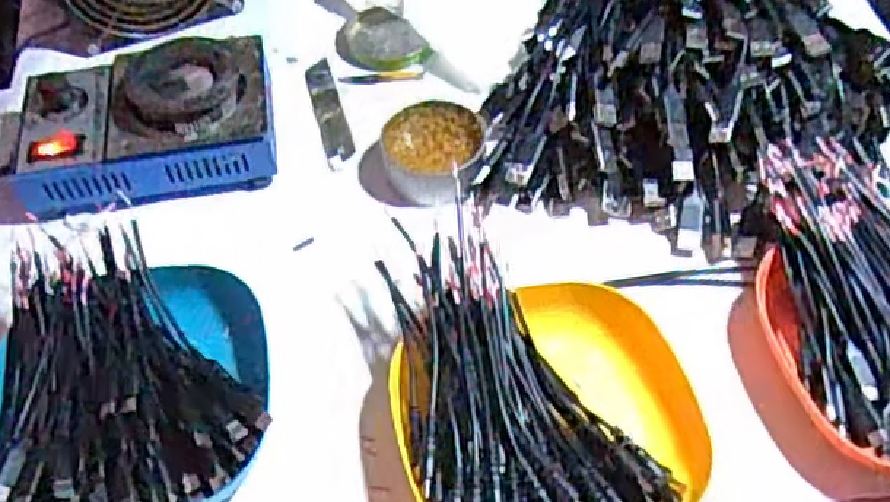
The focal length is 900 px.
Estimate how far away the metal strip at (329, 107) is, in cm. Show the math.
Edges: (311, 65), (340, 168)
Actual size ≈ 7.1 cm
Size in pixels = √((340 − 311)² + (168 − 65)²) = 107 px
Depth = focal length × actual size ÷ size in pixels = 900 × 7.1 ÷ 107 = 59.7 cm
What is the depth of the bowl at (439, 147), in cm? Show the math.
Edges: (433, 99), (432, 207)
Actual size ≈ 6.6 cm
Size in pixels = √((433 − 432)² + (207 − 99)²) = 108 px
Depth = focal length × actual size ÷ size in pixels = 900 × 6.6 ÷ 108 = 55.0 cm
